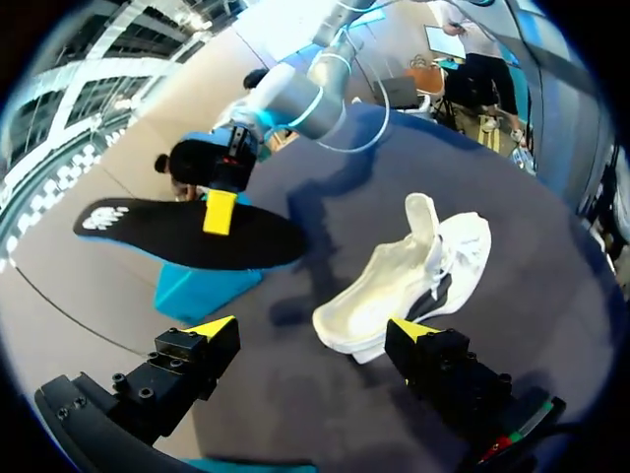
Pixel 372,156 lies at roughly 52.9 cm from the camera.
Pixel 165,143 lies at roughly 187.3 cm from the camera.
Pixel 408,83 lies at roughly 100.9 cm from the camera.
